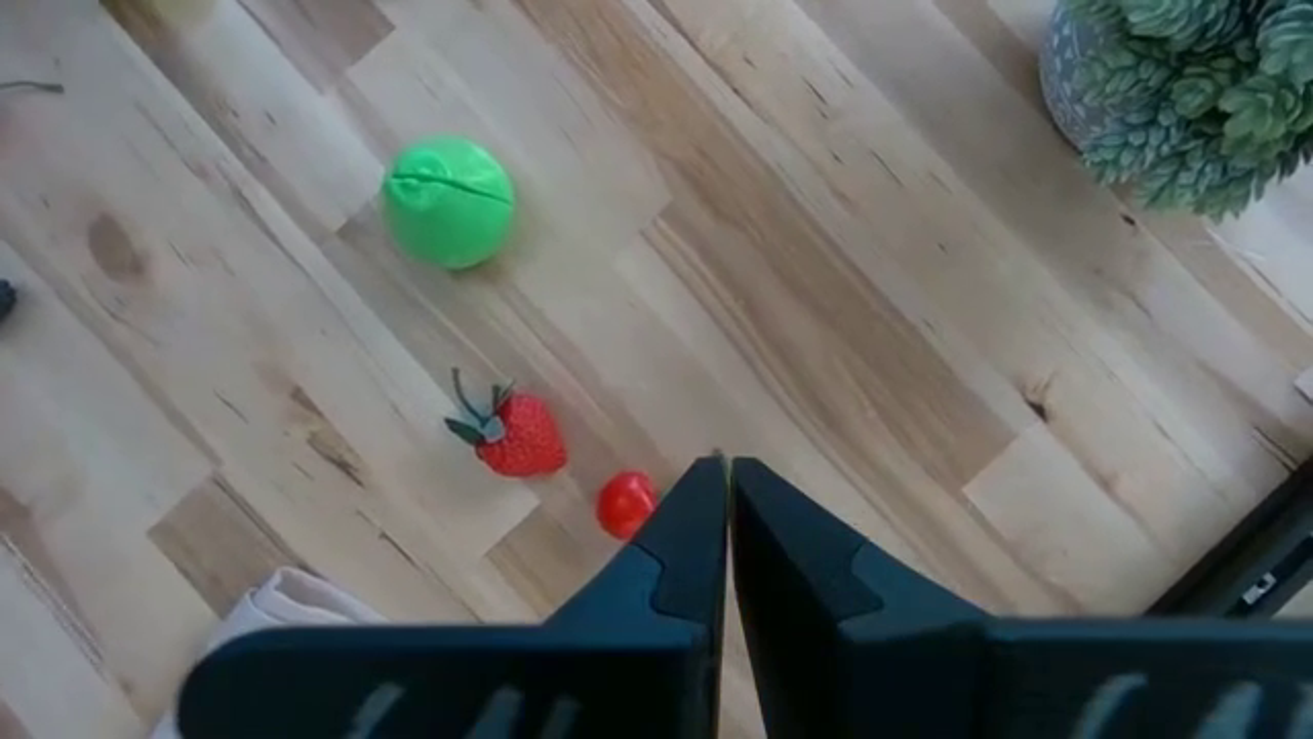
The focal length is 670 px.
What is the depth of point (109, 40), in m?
0.284
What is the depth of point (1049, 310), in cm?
27.8
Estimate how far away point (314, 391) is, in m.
0.277
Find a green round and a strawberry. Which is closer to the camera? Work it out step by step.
Green round: at (448, 193), depth ≈ 22.8 cm
Strawberry: at (513, 434), depth ≈ 25.5 cm
Compare the depths: 22.8 < 25.5
Closer: green round
